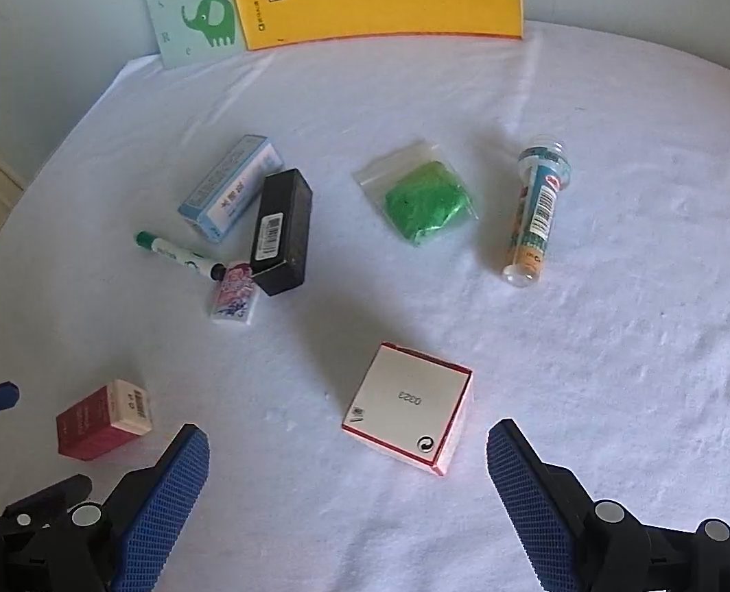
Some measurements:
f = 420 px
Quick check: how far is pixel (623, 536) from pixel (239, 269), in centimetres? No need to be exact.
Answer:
25
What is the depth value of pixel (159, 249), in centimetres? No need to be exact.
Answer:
29
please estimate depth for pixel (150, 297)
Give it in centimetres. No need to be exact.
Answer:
28
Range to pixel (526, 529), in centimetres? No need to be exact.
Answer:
8
